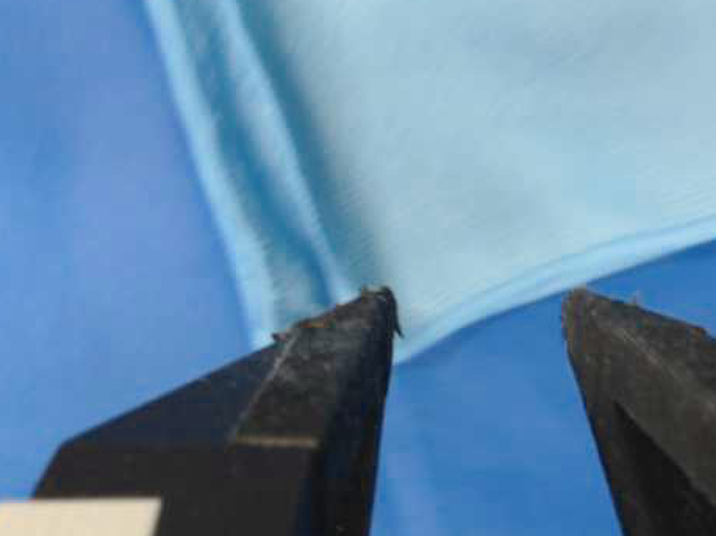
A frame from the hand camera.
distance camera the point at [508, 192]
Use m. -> Maybe 0.252 m.
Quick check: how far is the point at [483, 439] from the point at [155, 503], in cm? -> Close to 18.5 cm.
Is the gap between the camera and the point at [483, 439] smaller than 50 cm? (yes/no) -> Yes
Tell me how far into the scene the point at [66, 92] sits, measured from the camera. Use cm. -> 26.3 cm from the camera.
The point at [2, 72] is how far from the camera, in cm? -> Around 26.5 cm.
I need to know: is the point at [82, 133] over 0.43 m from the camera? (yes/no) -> No
